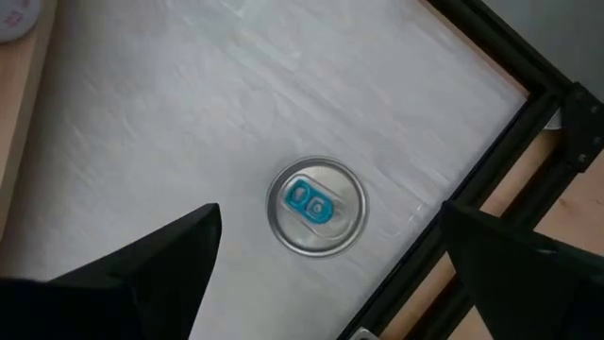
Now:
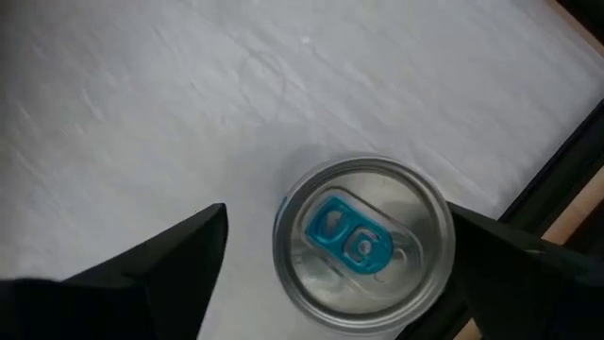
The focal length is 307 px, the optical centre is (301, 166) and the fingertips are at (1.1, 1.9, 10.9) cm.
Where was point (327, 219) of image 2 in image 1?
[296, 192]
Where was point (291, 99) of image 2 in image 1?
[280, 120]
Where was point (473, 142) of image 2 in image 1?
[418, 148]
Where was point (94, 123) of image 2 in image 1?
[129, 138]
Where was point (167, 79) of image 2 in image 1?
[185, 105]
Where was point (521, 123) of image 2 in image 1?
[455, 134]
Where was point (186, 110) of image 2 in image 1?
[199, 129]
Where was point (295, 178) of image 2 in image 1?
[277, 172]
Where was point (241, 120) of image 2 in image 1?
[242, 136]
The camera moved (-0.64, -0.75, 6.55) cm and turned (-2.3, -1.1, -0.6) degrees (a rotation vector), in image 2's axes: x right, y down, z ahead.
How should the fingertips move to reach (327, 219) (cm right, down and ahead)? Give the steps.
Match in image 1: (296, 192)
Lens distortion: small
With the camera's turn undone = (296, 192) rotated by (2.3, 1.1, 0.6) degrees = (302, 180)
Parallax in y = 180 - 219 = -39 px
Pixels from centre = 180 - 166 = 14 px
Depth = (focal length * move down - pixels from centre * move ahead) / parallax = (307 * (-0.75) - 14 * 6.55) / (-39) = (-230.25 - 91.7) / (-39) = -321.95 / (-39) = 8.3 cm
Right of the camera = (x - centre x) * depth / focal length = (327 - 301) * 8.3 / 307 = 0.7 cm
Down from the camera = (y - centre y) * depth / focal length = (219 - 166) * 8.3 / 307 = 1.4 cm
Offset = (right, down, depth) - fingertips = (0.7, 1.4, 8.3) - (1.1, 1.9, 10.9) = (-0.4, -0.5, -2.6) cm
Between the fingers? maybe
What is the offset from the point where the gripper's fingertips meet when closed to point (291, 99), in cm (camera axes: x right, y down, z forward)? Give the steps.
Match in image 1: (280, 120)
Lens distortion: small
With the camera's turn undone = (280, 120) rotated by (2.3, 1.1, 0.6) degrees = (286, 107)
Parallax in y = 107 - 99 = 8 px, too small to triangulate
Depth by eye ≈ 20.8 cm
Right of the camera = (x - centre x) * depth / focal length = (291 - 301) * 20.8 / 307 = -0.7 cm
Down from the camera = (y - centre y) * depth / focal length = (99 - 166) * 20.8 / 307 = -4.5 cm
Offset = (right, down, depth) - fingertips = (-0.7, -4.5, 20.8) - (1.1, 1.9, 10.9) = (-1.8, -6.4, 9.9) cm
Between the fingers? no
